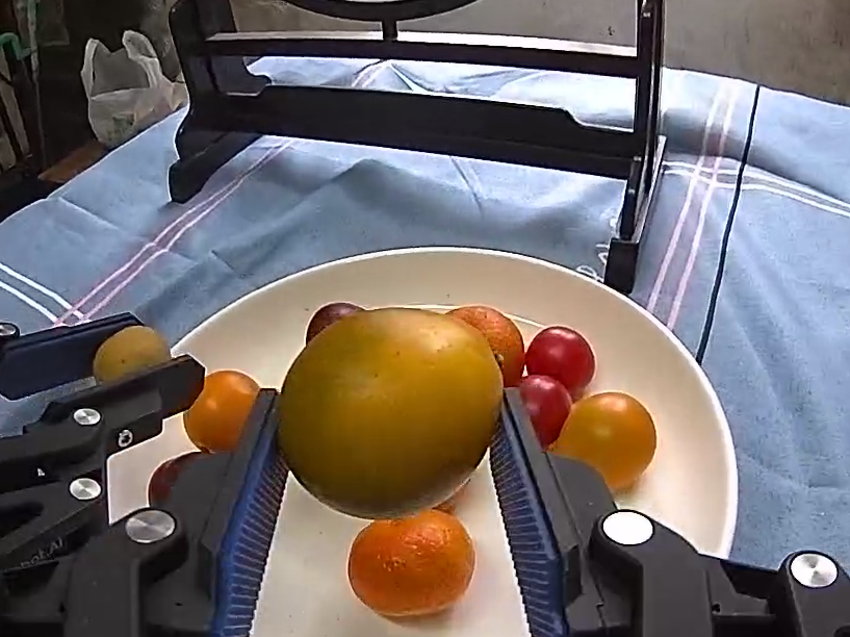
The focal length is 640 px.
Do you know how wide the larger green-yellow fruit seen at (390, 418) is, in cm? ~3.7 centimeters
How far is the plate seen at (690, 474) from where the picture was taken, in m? ~0.214 meters
